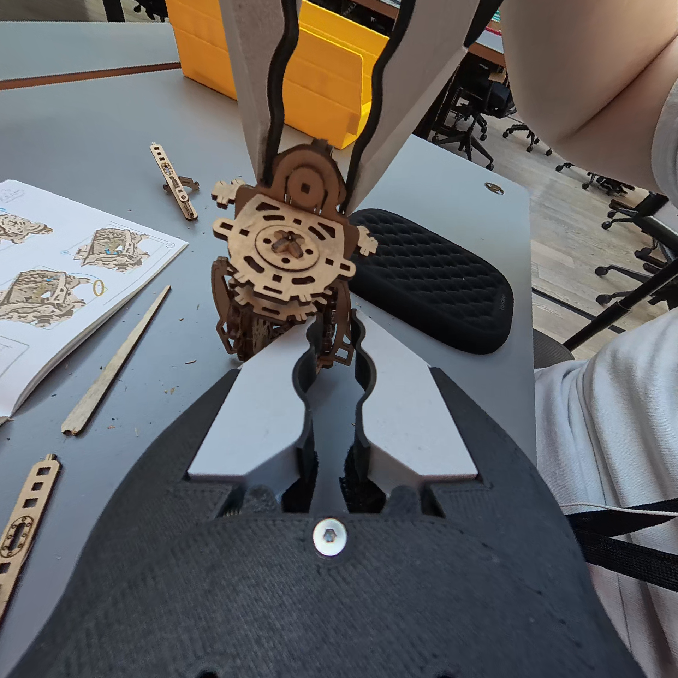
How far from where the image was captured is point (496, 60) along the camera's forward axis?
1119mm

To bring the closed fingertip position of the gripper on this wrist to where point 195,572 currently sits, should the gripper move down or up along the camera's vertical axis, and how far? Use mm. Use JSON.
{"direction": "down", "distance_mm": 52}

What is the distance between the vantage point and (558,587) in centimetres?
4.7

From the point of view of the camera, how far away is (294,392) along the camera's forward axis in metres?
0.086

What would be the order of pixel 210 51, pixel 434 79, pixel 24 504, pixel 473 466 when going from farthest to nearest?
pixel 210 51, pixel 24 504, pixel 434 79, pixel 473 466

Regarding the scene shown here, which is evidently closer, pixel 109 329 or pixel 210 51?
pixel 109 329

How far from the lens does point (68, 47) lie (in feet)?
1.245

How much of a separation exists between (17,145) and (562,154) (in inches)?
19.87

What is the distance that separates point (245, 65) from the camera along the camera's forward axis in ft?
0.295

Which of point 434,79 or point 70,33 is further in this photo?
point 70,33

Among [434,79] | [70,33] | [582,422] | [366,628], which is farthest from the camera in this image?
[70,33]

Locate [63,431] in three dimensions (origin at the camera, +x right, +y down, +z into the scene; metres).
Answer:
(-0.130, 0.044, 0.134)

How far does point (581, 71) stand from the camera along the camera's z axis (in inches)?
8.29

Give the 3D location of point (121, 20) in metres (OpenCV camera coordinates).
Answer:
(-1.241, -1.820, 1.624)

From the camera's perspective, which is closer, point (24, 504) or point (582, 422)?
point (24, 504)

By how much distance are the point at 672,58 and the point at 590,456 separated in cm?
29.0

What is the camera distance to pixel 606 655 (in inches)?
1.61

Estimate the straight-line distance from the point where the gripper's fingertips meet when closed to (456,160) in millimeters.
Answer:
515

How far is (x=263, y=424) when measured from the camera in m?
0.076

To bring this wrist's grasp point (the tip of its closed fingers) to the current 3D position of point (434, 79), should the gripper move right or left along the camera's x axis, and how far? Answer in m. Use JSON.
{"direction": "right", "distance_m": 0.031}

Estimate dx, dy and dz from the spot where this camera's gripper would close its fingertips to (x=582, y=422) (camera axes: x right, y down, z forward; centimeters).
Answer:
(19.2, 8.0, 7.1)

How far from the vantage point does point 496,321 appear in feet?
0.790

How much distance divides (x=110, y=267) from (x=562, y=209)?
3.621m

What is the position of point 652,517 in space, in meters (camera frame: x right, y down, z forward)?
(0.165, 0.094, 0.150)

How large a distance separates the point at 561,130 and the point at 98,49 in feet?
1.963

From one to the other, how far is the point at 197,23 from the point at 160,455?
53.7 centimetres

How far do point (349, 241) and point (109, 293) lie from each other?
6.28 inches
